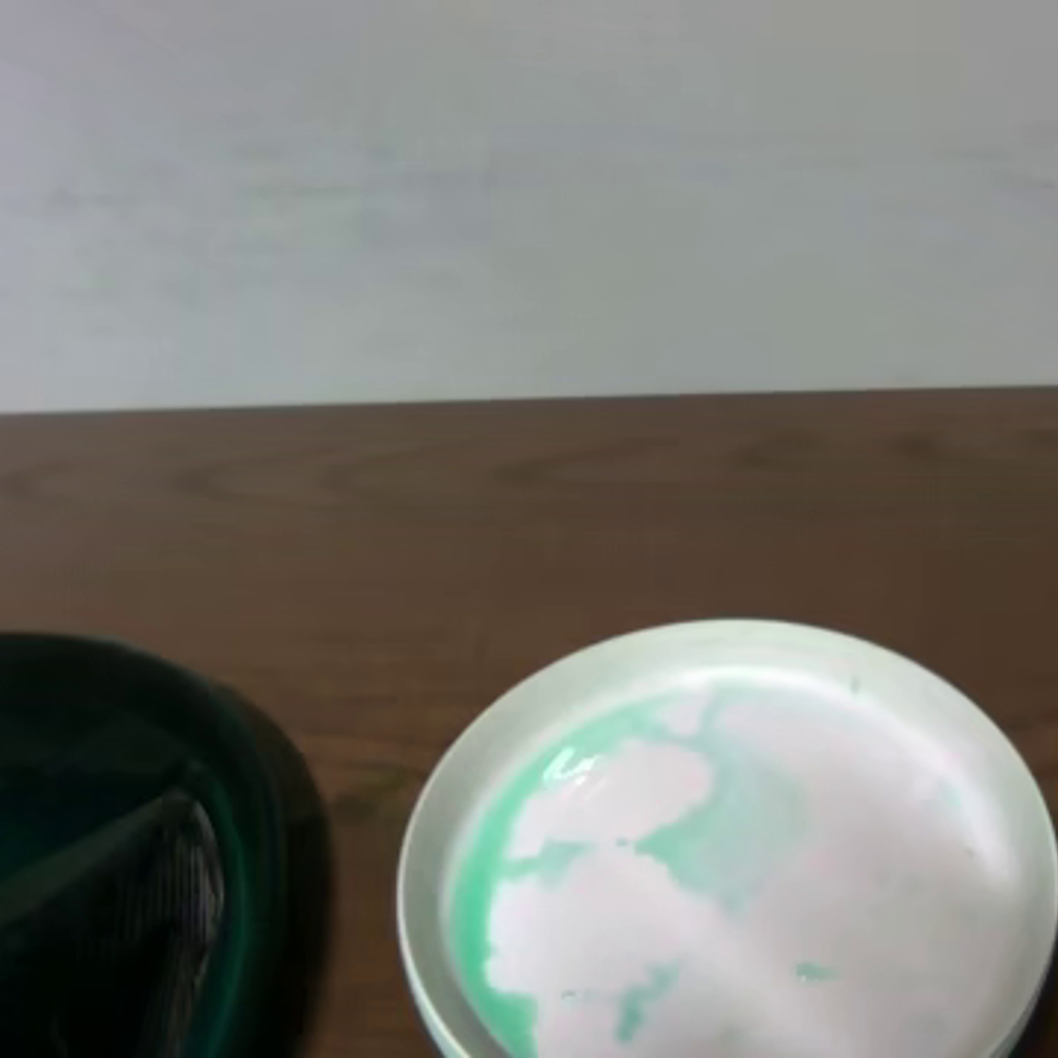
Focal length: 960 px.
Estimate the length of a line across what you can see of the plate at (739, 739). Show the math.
Real size ≈ 18.7 cm
Edge pixels: (404, 839), (1056, 839)
Size in the image = 1056 - 404 = 652 px
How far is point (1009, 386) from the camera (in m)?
0.605
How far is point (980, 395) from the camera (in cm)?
59.9
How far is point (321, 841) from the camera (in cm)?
31.7
